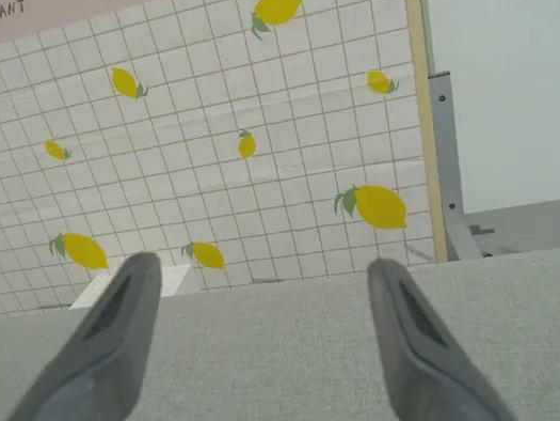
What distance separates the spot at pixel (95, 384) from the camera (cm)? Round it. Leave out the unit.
8
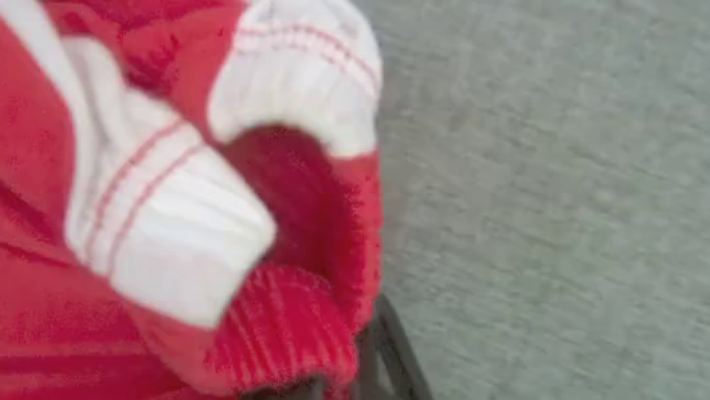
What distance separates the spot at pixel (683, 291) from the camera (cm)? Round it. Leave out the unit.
10
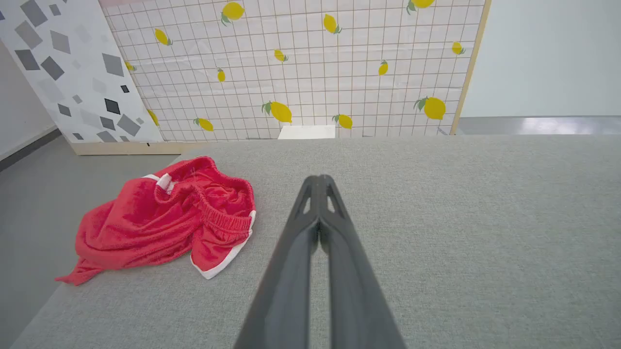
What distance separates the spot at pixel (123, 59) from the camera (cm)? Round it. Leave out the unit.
88
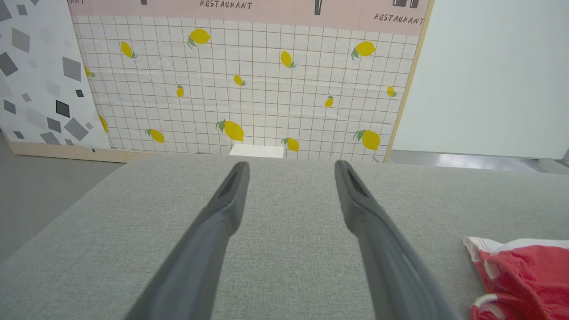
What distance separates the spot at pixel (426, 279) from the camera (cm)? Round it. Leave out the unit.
7
